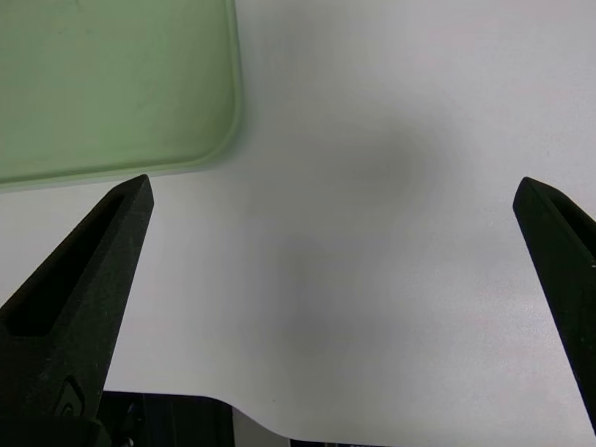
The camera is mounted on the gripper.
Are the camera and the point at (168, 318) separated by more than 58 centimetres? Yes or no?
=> no
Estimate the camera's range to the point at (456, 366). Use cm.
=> 25.6 centimetres
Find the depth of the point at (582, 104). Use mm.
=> 226 millimetres
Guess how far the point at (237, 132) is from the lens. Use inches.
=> 10.8 inches
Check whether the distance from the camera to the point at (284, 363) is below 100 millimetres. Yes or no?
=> no
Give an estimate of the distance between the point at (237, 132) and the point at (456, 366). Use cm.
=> 17.8 centimetres
